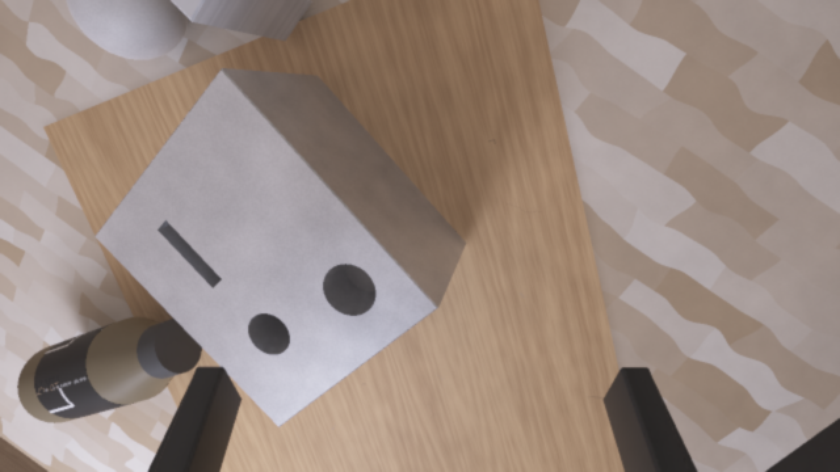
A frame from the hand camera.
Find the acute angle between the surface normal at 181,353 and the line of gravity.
~90°
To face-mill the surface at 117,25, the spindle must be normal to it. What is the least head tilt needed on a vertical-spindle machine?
~38°
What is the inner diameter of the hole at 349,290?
~2.0 centimeters
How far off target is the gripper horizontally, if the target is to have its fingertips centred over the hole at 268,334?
~6.6 centimeters
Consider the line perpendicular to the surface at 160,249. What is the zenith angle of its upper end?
~0°
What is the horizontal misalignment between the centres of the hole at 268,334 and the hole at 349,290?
~4.0 centimeters
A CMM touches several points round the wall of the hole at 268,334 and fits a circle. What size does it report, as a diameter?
~1.8 centimeters
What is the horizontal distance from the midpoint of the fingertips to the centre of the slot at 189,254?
~9.7 centimeters
